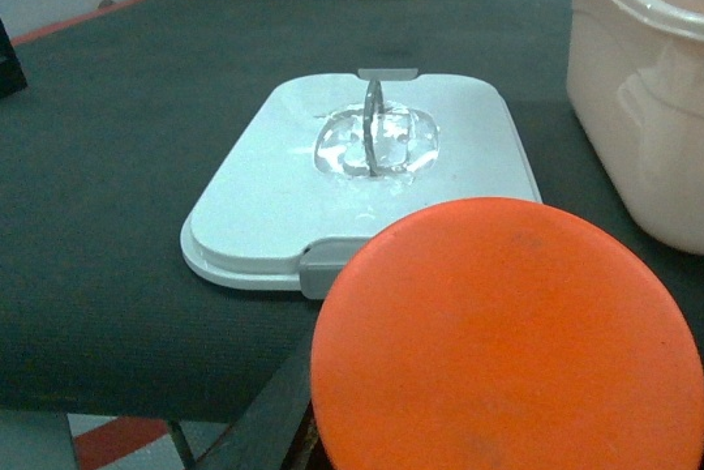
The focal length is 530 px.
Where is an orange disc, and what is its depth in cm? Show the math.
Pixel: (509, 357)
Opposite edges: (312, 351), (698, 351)
Span in pixels = 698 − 312 = 386 px
Physical span ≈ 4.8 cm
Depth = focal length × physical span ÷ span in pixels = 530 × 4.8 ÷ 386 = 6.6 cm
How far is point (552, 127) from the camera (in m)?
0.51
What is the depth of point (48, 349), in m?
0.28
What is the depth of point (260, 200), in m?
0.36
